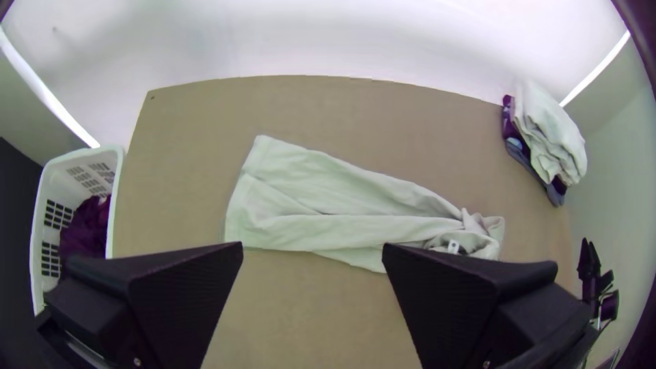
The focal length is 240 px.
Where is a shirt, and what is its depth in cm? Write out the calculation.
Location: (328, 197)
Endpoints: (353, 265), (380, 173)
Size in pixels = √((380 - 353)² + (265 - 173)²) = 96 px
Physical size ≈ 15.3 cm
Distance from the camera = focal length × physical size / size in pixels = 240 × 15.3 / 96 = 38.2 cm
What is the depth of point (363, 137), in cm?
41.2
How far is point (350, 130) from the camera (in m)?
0.41
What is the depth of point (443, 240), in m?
0.32
